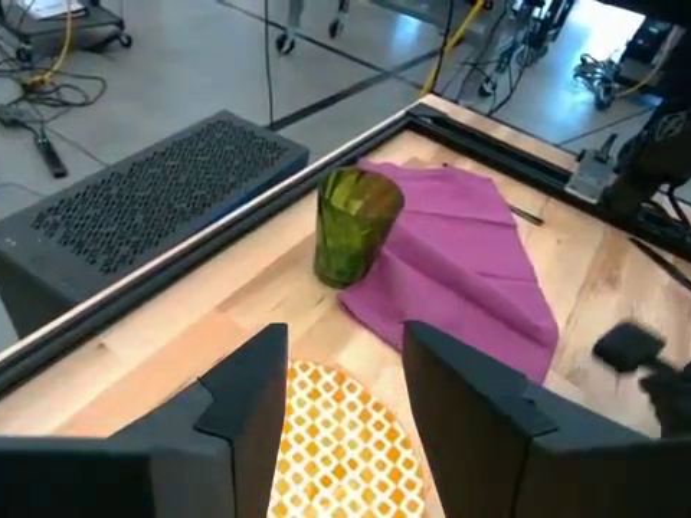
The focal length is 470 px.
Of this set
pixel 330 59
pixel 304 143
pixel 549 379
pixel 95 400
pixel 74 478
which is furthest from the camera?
pixel 330 59

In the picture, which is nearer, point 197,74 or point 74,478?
point 74,478

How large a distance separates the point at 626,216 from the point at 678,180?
0.289 ft

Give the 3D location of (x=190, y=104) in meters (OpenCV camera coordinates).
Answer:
(-0.760, -0.759, 2.230)

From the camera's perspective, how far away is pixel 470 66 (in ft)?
8.87

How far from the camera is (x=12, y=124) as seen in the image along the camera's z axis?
1789 mm

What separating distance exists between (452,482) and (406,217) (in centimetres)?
58.6

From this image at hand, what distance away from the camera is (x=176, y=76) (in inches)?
94.97

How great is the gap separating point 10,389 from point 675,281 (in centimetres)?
80.6

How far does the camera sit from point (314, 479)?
1.225 feet

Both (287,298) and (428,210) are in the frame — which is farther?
(428,210)

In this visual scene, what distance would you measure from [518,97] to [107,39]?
2.50m

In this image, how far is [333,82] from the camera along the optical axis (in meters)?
2.75

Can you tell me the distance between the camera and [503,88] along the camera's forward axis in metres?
3.16

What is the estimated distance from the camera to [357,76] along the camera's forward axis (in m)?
2.88

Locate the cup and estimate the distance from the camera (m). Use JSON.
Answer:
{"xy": [356, 226], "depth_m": 0.464}

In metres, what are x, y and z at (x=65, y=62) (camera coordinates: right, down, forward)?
(-1.438, -1.011, 2.273)

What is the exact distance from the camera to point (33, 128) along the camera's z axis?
5.850 feet
